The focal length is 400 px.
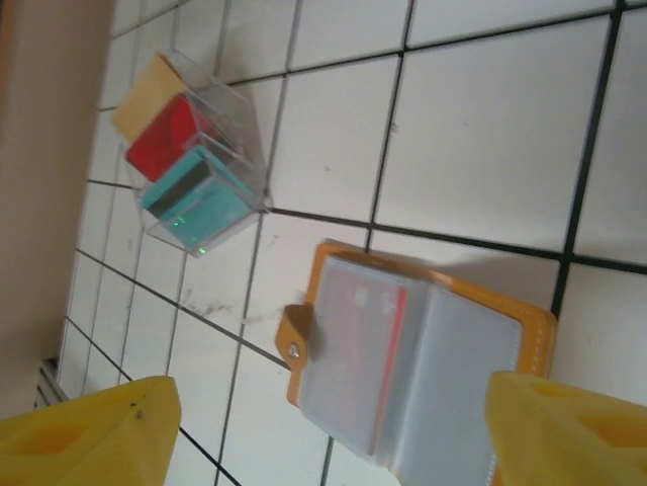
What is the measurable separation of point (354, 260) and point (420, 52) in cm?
12.0

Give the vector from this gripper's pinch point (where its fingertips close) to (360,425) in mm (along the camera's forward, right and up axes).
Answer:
(112, 17, -57)

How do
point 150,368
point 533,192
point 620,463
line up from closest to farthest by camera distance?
point 620,463
point 533,192
point 150,368

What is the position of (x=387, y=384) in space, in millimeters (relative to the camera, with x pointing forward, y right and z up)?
(197, 32, -68)

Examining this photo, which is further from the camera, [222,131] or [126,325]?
[126,325]

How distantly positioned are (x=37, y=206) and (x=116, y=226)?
207 millimetres

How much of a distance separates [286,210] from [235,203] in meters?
0.039

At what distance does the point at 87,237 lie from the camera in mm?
544

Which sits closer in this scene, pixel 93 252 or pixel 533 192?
pixel 533 192

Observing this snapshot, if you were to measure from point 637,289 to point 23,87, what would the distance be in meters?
0.713

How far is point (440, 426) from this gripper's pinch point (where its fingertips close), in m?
0.111

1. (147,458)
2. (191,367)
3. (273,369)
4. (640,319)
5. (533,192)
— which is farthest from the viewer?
(191,367)

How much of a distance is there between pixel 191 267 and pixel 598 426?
0.330m

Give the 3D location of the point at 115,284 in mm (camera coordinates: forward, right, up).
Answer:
(465, -243, -43)

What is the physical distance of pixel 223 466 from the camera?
30.0 centimetres

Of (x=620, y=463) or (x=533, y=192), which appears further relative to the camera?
(x=533, y=192)

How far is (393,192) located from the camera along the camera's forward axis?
0.722 feet

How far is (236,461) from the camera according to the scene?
0.291m

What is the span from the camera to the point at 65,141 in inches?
23.25

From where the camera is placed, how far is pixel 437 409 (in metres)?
0.181

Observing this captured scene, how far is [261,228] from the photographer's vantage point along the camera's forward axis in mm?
294

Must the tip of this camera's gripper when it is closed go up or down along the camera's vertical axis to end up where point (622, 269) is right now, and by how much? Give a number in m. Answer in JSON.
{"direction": "up", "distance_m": 0.026}

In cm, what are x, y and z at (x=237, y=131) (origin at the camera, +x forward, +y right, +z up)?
(29.2, -6.3, 8.5)

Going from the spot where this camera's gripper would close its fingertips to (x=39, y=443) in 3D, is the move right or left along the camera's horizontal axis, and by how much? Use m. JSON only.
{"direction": "left", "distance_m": 0.052}

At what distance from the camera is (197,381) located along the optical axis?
13.14 inches

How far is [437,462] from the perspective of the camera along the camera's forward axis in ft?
0.588
